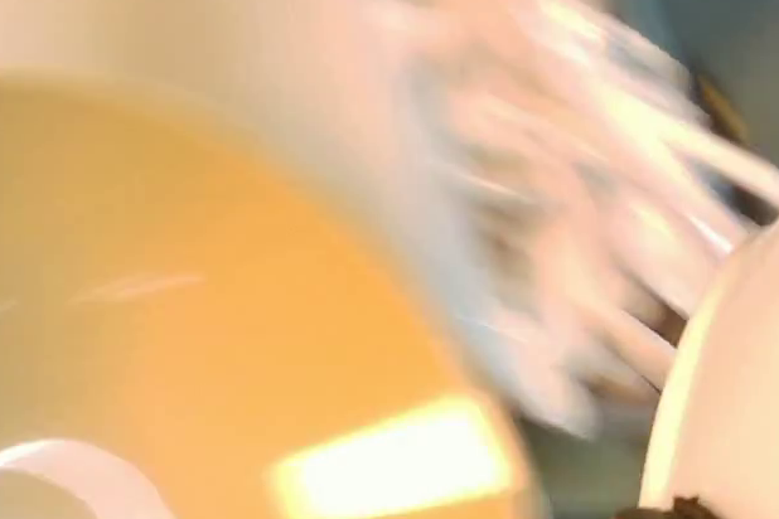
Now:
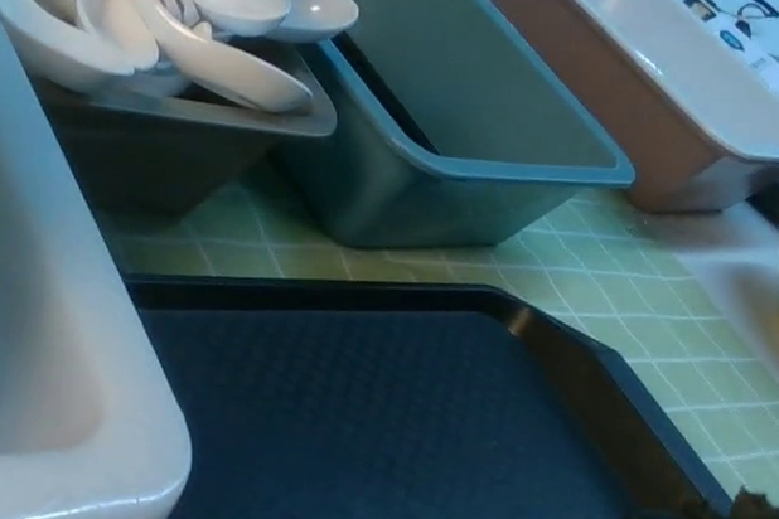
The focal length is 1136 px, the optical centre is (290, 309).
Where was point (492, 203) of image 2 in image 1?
out of view
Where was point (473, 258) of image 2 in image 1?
out of view
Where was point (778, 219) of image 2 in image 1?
out of view
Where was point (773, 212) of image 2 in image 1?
out of view
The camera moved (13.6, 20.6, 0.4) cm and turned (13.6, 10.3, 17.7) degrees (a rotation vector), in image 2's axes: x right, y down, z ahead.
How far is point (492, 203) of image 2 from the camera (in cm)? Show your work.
Same point in image 1: out of view, so can't triangulate
Depth by eye ≈ 67.2 cm
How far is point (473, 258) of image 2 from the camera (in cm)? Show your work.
Same point in image 1: out of view, so can't triangulate
Depth by eye ≈ 74.0 cm
